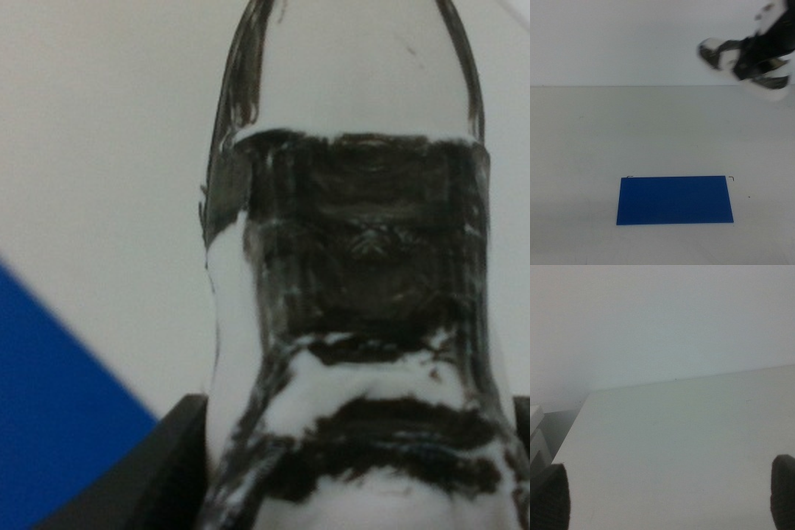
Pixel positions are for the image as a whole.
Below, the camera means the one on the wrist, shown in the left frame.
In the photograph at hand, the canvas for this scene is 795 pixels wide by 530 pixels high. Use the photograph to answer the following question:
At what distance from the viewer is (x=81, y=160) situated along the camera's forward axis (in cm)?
35.6

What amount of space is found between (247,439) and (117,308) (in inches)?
10.31

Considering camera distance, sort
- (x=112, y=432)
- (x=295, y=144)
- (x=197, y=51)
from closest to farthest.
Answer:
(x=295, y=144) → (x=112, y=432) → (x=197, y=51)

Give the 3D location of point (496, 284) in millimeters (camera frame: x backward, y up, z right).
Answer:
(-351, -11, 125)

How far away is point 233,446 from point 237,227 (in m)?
0.04

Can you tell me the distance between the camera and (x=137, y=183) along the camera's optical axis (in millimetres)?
355

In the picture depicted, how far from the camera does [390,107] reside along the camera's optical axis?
120 millimetres

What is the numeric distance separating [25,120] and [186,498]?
0.998 feet

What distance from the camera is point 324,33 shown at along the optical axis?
12.5 centimetres

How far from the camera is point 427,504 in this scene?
3.43 inches

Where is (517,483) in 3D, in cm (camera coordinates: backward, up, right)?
(-10.3, -3.5, 4.0)

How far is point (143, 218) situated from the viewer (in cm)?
35.2

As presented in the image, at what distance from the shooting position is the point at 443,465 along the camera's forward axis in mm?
88

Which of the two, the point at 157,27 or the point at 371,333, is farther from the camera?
the point at 157,27

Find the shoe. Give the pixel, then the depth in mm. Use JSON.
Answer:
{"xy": [356, 295], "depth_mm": 102}

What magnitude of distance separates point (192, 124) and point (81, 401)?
0.15 m

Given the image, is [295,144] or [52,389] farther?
[52,389]

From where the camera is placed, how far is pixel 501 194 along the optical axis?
0.36 m
